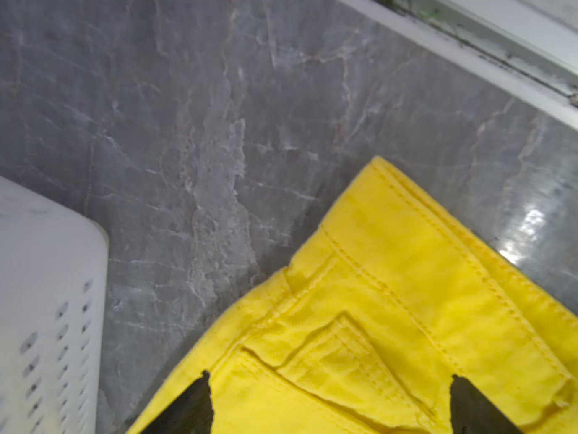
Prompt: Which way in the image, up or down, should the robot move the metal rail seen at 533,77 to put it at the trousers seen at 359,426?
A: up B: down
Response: B

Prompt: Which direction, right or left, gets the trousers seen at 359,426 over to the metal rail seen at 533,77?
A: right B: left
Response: A

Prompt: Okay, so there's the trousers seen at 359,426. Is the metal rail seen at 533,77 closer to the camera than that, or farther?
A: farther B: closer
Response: B

